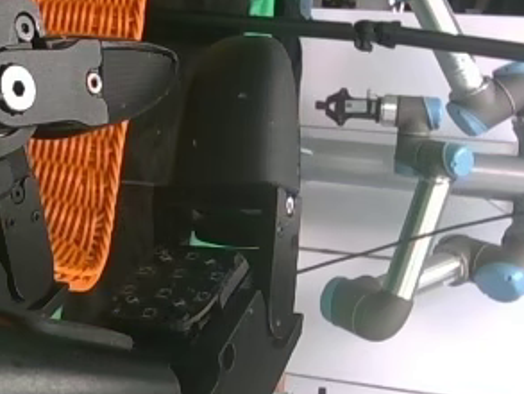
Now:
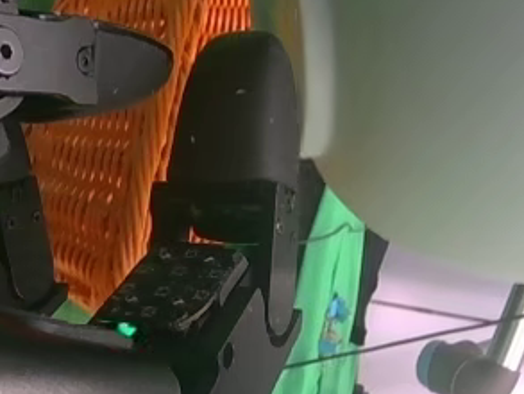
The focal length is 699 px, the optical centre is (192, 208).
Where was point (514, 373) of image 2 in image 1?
[408, 302]
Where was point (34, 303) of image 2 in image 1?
on the gripper
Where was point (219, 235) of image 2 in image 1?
moved
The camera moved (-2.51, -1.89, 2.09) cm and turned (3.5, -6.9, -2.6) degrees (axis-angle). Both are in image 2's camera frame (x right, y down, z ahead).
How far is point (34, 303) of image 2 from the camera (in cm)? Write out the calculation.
In image 1: it moves with the camera, so can't triangulate
Depth ≈ 17.2 cm
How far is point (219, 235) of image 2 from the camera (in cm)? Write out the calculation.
In image 1: it moved, so can't triangulate
Depth ≈ 16.4 cm
